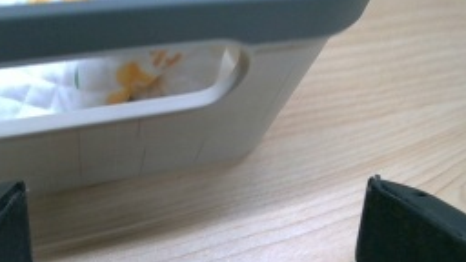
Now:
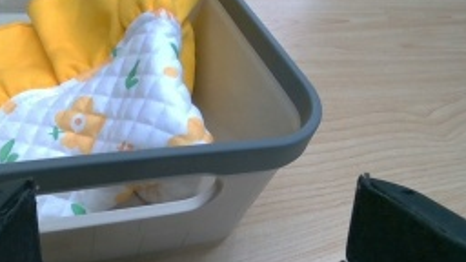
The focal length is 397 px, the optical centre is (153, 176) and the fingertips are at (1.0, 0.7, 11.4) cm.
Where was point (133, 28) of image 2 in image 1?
out of view
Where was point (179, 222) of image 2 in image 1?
[190, 127]
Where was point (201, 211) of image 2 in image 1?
[219, 108]
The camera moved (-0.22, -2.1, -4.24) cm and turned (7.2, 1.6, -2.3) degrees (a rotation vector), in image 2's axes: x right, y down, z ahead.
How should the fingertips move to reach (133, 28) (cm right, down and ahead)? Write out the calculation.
In image 1: out of view, so can't triangulate
Estimated depth: about 20.6 cm
Right of the camera = (x - centre x) * depth / focal length = (133 - 153) * 20.6 / 397 = -1.0 cm
Down from the camera = (y - centre y) * depth / focal length = (28 - 176) * 20.6 / 397 = -7.7 cm
Offset = (right, down, depth) - fingertips = (-1.0, -7.7, 20.6) - (1.0, 0.7, 11.4) = (-2.0, -8.4, 9.2) cm
Between the fingers? no
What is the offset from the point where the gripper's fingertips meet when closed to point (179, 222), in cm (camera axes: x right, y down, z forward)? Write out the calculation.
In image 1: (190, 127)
Lens distortion: small
Without the rotation = (190, 127) rotated by (-7.2, -1.6, 2.3) degrees = (180, 178)
Disparity in y = 178 - 222 = -44 px
Pixels from centre = 178 - 176 = 2 px
Depth = (focal length * move down - pixels from centre * move ahead) / disparity = (397 * (-2.1) - 2 * (-4.24)) / (-44) = (-833.7 - (-8.48)) / (-44) = -825.22 / (-44) = 18.8 cm
Right of the camera = (x - centre x) * depth / focal length = (179 - 153) * 18.8 / 397 = 1.2 cm
Down from the camera = (y - centre y) * depth / focal length = (222 - 176) * 18.8 / 397 = 2.2 cm
Offset = (right, down, depth) - fingertips = (1.2, 2.2, 18.8) - (1.0, 0.7, 11.4) = (0.2, 1.5, 7.4) cm
Between the fingers? no
